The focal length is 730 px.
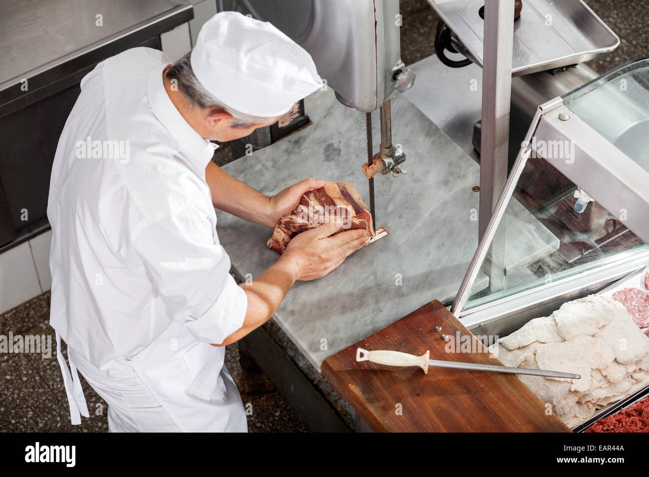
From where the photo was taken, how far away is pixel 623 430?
1.44m

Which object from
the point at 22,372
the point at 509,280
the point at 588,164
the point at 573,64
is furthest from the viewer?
the point at 22,372

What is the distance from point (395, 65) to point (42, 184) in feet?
4.87

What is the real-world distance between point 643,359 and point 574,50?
2.91 feet

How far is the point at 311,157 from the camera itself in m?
1.92

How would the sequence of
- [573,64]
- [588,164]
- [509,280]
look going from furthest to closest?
[573,64] → [509,280] → [588,164]

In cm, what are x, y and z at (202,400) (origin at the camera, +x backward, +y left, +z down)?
(-171, 29, 38)

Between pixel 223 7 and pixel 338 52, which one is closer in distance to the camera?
pixel 338 52

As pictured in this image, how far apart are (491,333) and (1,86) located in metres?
1.55

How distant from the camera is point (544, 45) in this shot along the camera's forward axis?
6.47ft

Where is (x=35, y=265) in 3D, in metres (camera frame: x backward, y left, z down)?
(-2.62, 1.04, 0.10)

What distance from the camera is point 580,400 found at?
1.50m

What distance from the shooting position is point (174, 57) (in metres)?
2.57

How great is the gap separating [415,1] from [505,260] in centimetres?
250

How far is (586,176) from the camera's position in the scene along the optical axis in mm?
1258

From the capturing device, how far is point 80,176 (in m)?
1.31

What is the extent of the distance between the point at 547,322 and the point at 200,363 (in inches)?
30.8

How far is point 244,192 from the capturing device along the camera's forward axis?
172 cm

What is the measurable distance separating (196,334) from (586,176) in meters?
0.76

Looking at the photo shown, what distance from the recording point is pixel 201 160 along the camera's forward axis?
1.37 meters

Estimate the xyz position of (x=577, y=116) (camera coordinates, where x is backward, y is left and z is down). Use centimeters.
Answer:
(-132, -46, -22)

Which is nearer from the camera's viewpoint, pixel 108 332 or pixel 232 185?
pixel 108 332

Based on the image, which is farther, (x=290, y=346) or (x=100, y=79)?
(x=290, y=346)
